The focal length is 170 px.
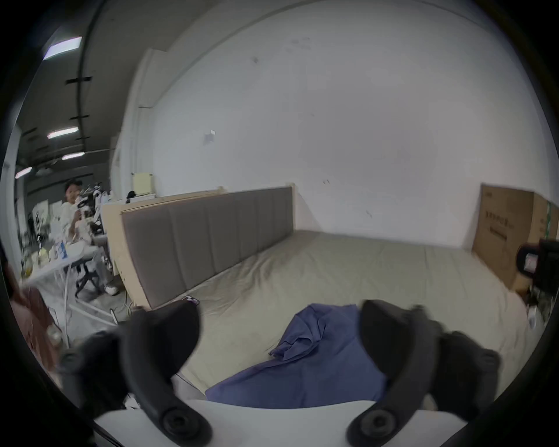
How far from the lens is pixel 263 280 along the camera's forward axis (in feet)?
2.10

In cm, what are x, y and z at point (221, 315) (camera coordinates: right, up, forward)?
(-18.4, -28.7, 45.0)

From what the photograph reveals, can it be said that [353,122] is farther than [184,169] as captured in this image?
No

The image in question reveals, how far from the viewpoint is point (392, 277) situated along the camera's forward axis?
568 mm

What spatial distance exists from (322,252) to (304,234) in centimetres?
34.3

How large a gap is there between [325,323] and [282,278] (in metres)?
0.29

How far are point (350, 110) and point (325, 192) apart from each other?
649 mm

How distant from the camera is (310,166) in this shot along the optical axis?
120.7 centimetres

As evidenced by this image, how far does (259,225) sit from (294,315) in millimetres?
574

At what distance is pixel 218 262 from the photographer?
69.4cm

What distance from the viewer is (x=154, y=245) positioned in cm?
44.0

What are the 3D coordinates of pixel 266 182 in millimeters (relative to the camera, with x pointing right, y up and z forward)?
(-120, 374, 1454)

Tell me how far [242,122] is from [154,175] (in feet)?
9.88

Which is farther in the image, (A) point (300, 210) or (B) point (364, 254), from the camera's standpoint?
(A) point (300, 210)

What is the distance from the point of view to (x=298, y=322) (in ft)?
1.35

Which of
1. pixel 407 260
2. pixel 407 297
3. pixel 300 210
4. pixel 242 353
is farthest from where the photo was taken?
pixel 300 210

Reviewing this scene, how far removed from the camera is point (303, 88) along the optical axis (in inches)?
40.82

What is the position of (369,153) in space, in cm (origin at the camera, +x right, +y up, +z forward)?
(60.7, 48.0, 95.5)

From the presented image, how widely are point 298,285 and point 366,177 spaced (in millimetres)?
869

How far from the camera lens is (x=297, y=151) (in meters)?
1.23

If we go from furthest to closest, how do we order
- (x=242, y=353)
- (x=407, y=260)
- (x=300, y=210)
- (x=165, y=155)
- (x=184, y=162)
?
(x=165, y=155)
(x=184, y=162)
(x=300, y=210)
(x=407, y=260)
(x=242, y=353)

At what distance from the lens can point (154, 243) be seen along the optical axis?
1.444 ft

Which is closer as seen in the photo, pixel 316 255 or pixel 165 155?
pixel 316 255
